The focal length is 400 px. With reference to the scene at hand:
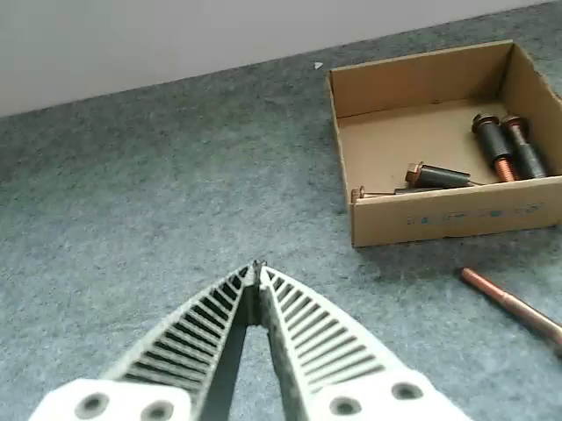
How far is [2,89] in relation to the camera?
1.467 feet

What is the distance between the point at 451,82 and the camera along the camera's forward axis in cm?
34.5

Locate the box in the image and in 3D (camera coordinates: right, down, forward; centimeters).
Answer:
[439,220], at (10.3, 0.7, 25.8)

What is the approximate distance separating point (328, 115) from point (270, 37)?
127mm

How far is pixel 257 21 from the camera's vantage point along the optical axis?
1.380ft

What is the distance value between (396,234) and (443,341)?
0.072 metres

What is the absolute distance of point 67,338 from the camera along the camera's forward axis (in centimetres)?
28.0

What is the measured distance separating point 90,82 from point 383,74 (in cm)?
32.7

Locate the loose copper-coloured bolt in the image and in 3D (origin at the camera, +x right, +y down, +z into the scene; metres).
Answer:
(507, 300), at (0.136, 0.054, 0.238)

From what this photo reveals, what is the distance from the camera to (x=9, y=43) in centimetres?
40.9

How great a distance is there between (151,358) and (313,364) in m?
0.035

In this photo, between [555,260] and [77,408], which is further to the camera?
[555,260]

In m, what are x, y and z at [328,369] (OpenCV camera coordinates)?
(0.010, 0.033, 0.082)

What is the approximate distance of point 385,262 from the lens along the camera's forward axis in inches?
10.82

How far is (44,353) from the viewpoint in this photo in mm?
277

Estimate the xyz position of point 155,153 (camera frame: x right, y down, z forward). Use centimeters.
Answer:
(-12.2, -5.6, 38.7)

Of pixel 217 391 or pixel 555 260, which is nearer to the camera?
pixel 217 391

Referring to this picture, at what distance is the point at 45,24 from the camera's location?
400mm

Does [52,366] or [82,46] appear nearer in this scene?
[52,366]

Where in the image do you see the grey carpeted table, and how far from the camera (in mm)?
(133,202), 351 mm
